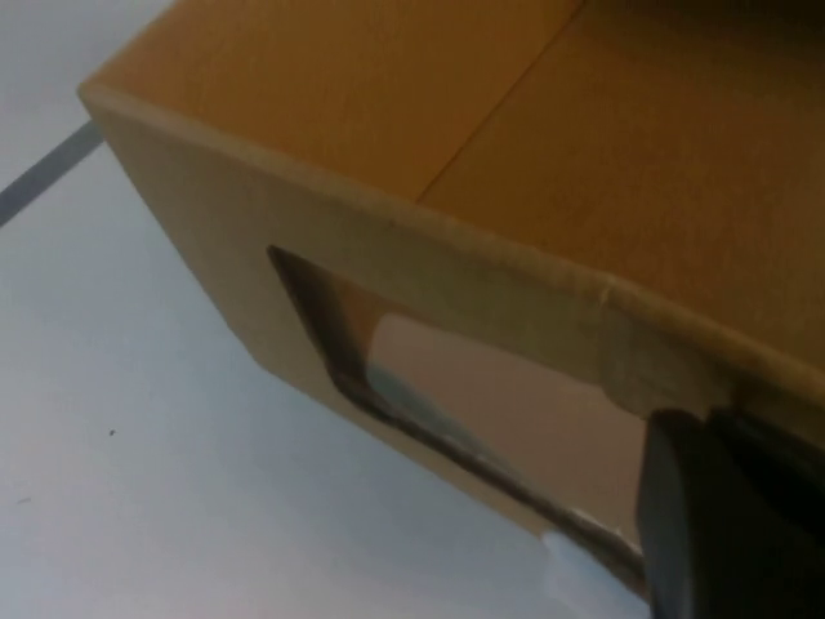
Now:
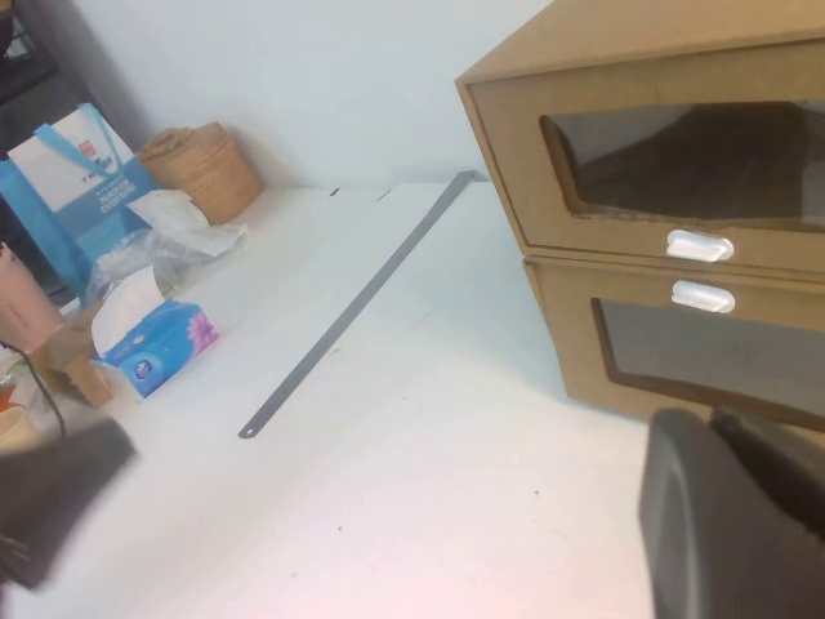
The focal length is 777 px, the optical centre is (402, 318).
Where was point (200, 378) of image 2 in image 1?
out of view
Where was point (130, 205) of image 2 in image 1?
out of view
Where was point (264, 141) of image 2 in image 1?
out of view
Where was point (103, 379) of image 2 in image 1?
out of view
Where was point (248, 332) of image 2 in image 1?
out of view
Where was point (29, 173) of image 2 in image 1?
out of view
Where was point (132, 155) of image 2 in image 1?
out of view
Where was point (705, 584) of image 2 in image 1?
on the gripper
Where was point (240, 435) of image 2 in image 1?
out of view
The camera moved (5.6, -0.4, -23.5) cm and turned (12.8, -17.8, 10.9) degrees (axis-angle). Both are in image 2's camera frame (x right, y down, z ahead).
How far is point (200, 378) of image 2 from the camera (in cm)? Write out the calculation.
Same point in image 1: out of view, so can't triangulate
Depth ≈ 100.1 cm
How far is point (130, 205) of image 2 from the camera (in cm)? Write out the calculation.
Same point in image 1: out of view, so can't triangulate
Depth ≈ 142.2 cm
